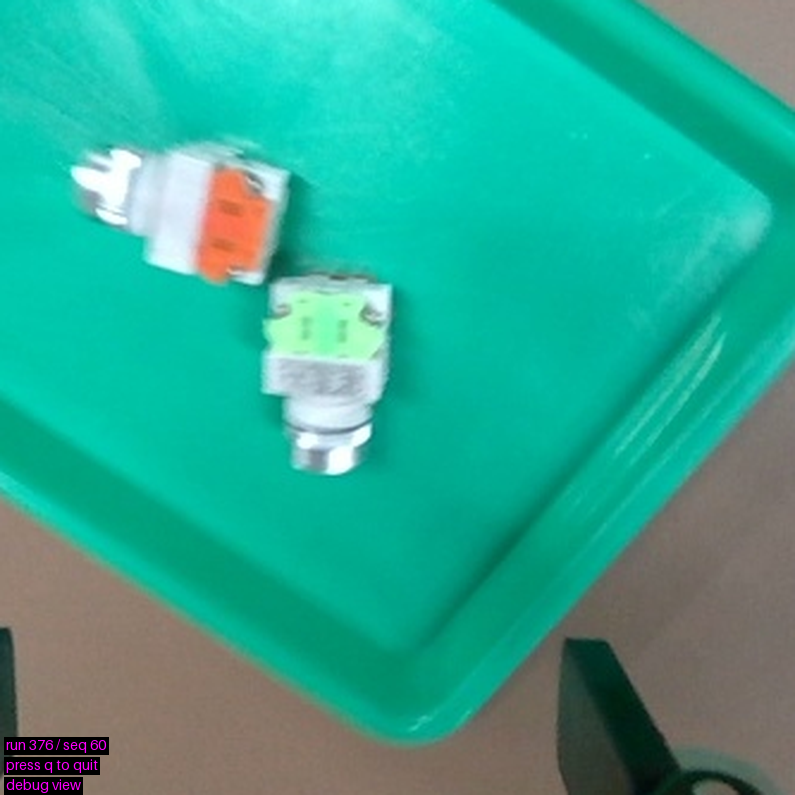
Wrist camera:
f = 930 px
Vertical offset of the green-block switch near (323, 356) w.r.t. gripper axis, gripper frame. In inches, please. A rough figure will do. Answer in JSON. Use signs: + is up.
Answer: {"up_in": 2}
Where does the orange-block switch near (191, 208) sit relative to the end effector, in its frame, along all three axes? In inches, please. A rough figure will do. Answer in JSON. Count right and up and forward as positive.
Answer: {"right_in": -1, "up_in": 4, "forward_in": 5}
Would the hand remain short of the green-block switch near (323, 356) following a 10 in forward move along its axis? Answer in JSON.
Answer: {"answer": false}
